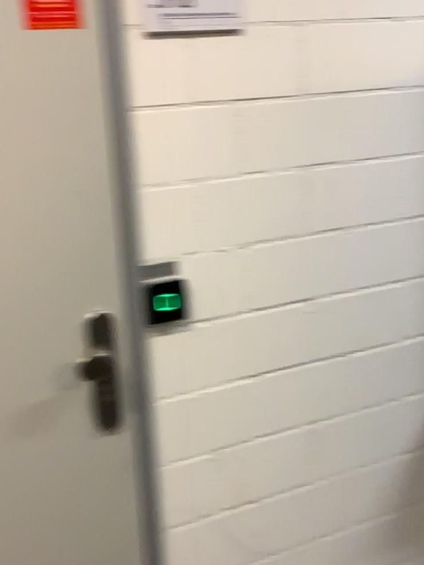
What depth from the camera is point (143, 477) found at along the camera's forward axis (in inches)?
74.1

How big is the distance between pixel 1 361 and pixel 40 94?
488 mm

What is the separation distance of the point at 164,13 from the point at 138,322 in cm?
60

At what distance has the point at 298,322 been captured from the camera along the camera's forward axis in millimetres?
2023

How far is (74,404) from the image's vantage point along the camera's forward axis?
70.2 inches

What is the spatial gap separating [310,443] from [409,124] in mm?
756

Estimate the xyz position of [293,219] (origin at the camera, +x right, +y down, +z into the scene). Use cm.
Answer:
(18, -13, 197)

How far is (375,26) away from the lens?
1988mm

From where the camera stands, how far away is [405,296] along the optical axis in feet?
7.08

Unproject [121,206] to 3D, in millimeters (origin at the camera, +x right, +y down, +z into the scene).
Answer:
(-172, -144, 1760)

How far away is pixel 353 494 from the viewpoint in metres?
2.19

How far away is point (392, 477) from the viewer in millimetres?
2239

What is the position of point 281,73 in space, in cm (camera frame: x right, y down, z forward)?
(14, -43, 189)

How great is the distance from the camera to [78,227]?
1.73m

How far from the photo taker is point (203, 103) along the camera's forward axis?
182 cm
